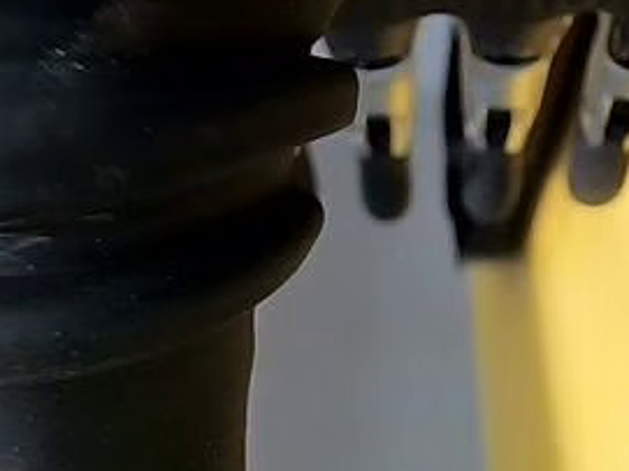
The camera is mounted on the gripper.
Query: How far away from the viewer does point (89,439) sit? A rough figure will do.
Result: 6 cm
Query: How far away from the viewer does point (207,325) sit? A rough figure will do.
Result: 6 cm
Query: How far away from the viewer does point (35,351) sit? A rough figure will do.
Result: 6 cm
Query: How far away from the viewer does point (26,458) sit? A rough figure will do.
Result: 6 cm
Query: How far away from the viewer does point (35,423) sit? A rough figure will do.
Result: 6 cm
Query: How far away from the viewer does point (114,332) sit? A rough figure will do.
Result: 6 cm
